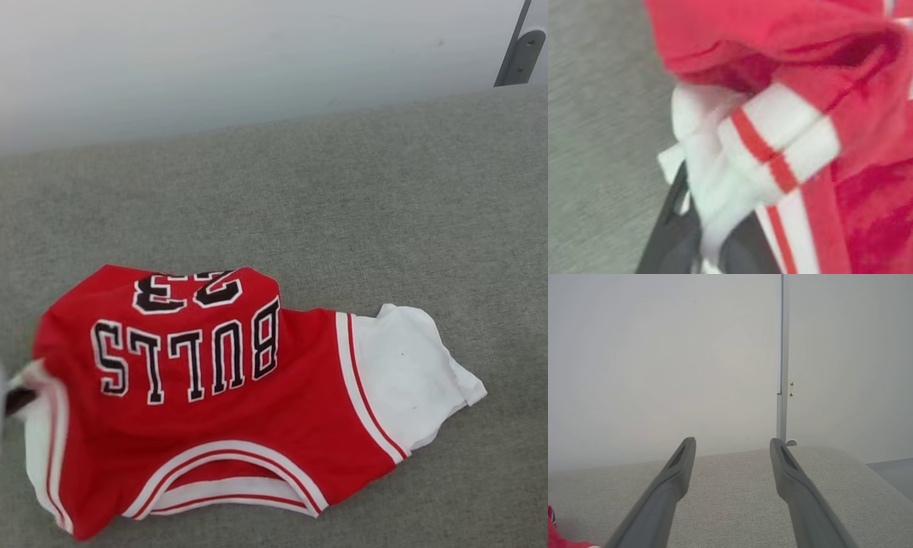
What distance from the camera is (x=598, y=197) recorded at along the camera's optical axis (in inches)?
6.22

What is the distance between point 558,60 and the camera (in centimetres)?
14.6

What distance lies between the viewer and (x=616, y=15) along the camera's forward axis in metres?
0.15

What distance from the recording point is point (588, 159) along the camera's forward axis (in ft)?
0.51

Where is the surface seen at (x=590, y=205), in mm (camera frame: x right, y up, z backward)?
(-61, -30, -158)

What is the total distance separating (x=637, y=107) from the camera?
15.5 centimetres

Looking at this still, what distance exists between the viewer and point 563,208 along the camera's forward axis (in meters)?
0.16

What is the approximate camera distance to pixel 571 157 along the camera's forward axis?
153 mm

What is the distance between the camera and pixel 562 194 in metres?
0.15

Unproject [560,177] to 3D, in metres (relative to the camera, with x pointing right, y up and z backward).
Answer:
(-0.073, -0.017, -0.153)

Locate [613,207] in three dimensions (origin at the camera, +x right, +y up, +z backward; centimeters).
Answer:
(-5.2, -3.1, -16.0)

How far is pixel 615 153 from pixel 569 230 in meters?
0.04

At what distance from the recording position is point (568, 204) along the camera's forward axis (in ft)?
0.51
